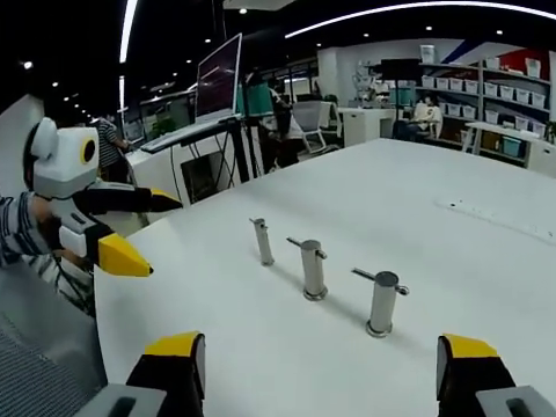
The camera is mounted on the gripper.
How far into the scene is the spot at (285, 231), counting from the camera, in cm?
The spot at (285, 231) lies at roughly 39 centimeters from the camera.
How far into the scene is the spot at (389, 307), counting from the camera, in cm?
The spot at (389, 307) lies at roughly 18 centimeters from the camera.
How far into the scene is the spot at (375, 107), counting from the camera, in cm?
The spot at (375, 107) lies at roughly 397 centimeters from the camera.
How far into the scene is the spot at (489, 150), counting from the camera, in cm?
The spot at (489, 150) lies at roughly 309 centimeters from the camera.
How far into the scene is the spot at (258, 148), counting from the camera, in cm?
The spot at (258, 148) lies at roughly 230 centimeters from the camera.
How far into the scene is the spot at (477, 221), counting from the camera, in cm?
The spot at (477, 221) lies at roughly 32 centimeters from the camera.
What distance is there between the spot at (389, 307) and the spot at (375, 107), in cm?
The spot at (389, 307) and the spot at (375, 107) are 458 centimeters apart.
